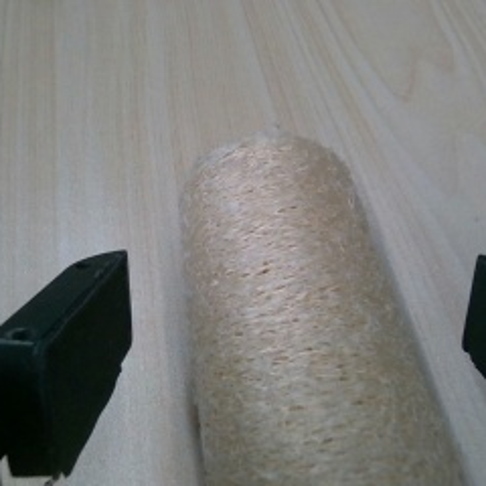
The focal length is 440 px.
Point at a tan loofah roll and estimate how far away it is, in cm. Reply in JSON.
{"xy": [318, 410], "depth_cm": 7.2}
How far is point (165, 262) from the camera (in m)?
0.139
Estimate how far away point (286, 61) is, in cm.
17.3
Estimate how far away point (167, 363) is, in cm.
12.6
